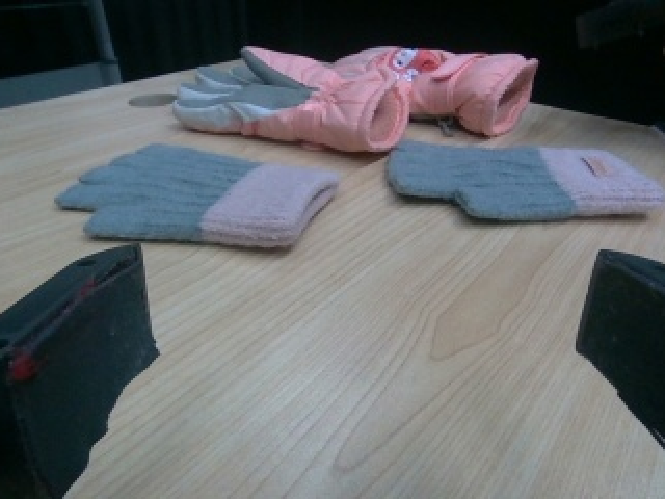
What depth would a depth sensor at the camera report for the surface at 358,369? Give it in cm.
17.0 cm.
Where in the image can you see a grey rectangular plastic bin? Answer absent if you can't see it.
absent
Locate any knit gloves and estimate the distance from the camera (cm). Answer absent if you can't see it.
196,198, 25.7 cm
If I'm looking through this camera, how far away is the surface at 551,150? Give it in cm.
32.2 cm.
